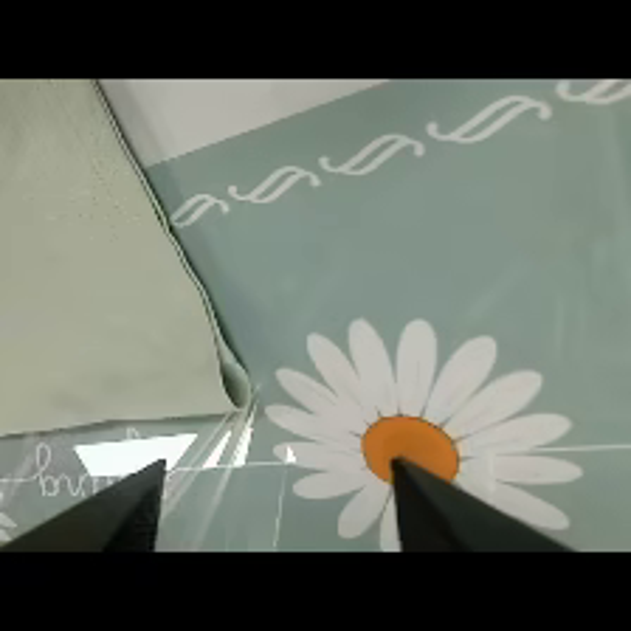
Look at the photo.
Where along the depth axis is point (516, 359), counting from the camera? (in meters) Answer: 0.223 meters.
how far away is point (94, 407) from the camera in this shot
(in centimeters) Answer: 31.6 centimeters.
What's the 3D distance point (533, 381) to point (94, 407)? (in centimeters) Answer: 20.1 centimeters.
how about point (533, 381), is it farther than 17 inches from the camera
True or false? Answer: False.
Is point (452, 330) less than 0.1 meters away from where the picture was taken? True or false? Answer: False.
